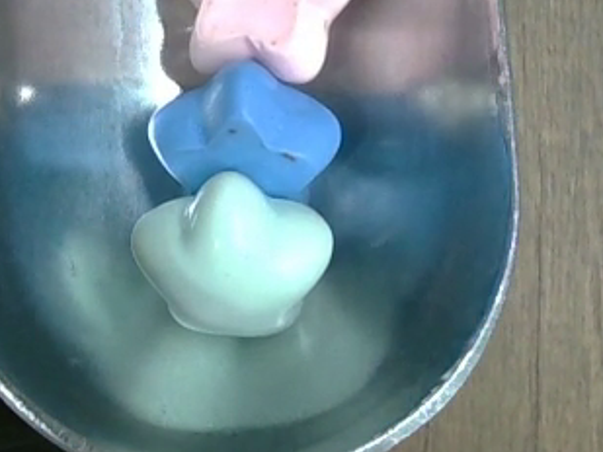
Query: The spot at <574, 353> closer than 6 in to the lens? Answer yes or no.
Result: no
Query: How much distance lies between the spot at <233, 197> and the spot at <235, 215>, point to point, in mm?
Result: 2 mm or so.
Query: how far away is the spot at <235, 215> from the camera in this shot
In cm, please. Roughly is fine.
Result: About 9 cm from the camera.
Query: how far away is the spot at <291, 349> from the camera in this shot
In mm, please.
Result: It's roughly 91 mm from the lens.
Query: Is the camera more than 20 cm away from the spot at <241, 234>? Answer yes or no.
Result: no
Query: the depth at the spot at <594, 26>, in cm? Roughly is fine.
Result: 27 cm, roughly.
